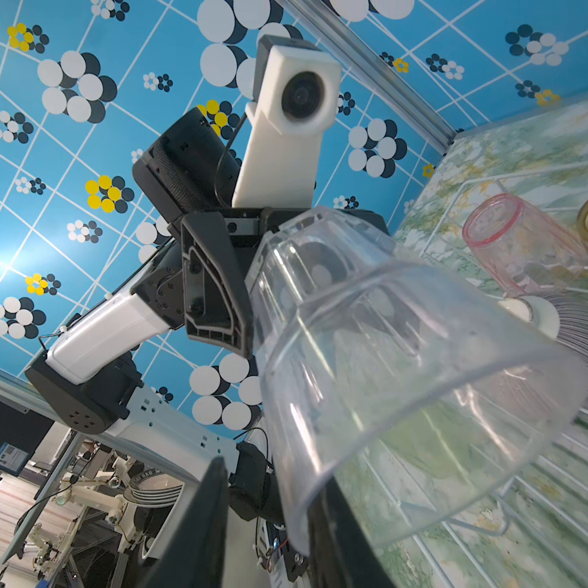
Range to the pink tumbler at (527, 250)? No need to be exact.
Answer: Somewhere near 13 inches.
